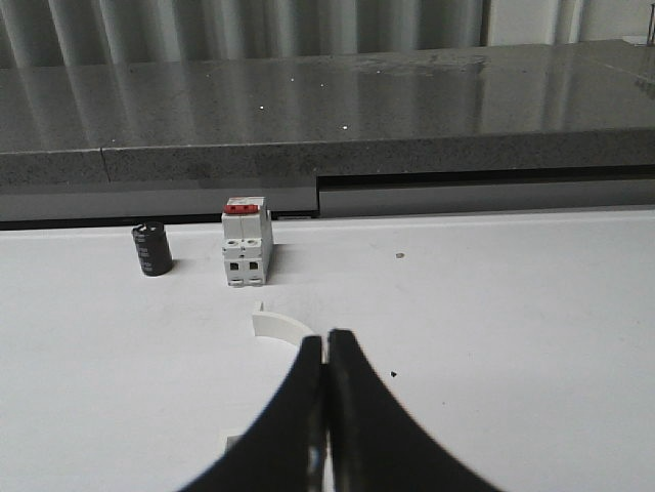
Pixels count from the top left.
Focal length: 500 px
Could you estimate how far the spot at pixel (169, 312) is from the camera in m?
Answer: The depth of the spot at pixel (169, 312) is 0.447 meters.
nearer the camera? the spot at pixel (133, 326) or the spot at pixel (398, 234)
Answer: Checking the spot at pixel (133, 326) against the spot at pixel (398, 234), the one with less depth is the spot at pixel (133, 326).
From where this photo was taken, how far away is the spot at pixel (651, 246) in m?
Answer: Relative to the camera, the spot at pixel (651, 246) sits at a depth of 0.501 meters.
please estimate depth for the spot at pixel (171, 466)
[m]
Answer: From the lens, the spot at pixel (171, 466) is about 0.306 meters away.
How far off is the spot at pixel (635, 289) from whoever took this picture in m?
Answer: The z-distance from the camera to the spot at pixel (635, 289) is 0.440 meters.
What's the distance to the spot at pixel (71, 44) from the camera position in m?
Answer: The spot at pixel (71, 44) lies at roughly 1.048 meters from the camera.
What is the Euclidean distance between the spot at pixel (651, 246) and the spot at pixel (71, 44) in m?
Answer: The 3D distance between the spot at pixel (651, 246) and the spot at pixel (71, 44) comes to 1.083 meters.
